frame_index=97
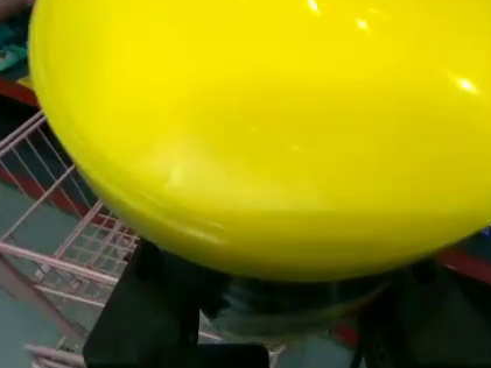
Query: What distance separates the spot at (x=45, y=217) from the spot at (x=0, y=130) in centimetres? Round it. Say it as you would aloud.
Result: Fifty-five centimetres.
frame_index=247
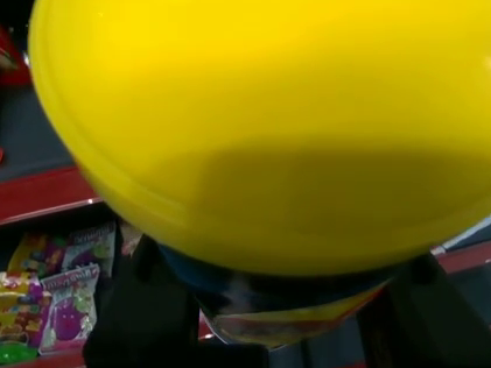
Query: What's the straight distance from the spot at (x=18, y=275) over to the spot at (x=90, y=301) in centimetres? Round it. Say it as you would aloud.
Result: Eighteen centimetres.
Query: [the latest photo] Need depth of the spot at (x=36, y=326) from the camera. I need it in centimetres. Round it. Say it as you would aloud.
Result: Sixty-seven centimetres.
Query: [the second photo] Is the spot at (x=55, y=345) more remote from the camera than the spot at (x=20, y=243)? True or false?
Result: False.
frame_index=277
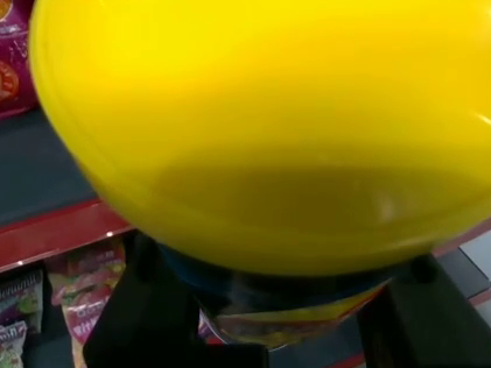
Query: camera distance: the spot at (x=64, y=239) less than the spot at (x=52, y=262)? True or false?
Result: True.
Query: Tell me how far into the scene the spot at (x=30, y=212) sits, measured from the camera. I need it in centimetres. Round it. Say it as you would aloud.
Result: Thirty-four centimetres.
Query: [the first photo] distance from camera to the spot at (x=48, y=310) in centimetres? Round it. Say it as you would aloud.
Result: Fifty-three centimetres.
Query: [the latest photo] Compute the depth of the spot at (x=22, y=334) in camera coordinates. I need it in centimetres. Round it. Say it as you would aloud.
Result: Sixty-five centimetres.
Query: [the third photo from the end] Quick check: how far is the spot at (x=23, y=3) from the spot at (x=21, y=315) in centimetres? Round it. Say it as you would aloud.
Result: Ninety-five centimetres.
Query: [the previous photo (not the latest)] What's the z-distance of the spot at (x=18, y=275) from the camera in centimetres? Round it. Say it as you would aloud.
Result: Seventy-four centimetres.
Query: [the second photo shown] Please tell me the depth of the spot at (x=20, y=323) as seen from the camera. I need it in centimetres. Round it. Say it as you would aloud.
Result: Sixty-eight centimetres.
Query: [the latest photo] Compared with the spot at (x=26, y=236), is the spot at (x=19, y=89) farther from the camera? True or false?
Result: True.
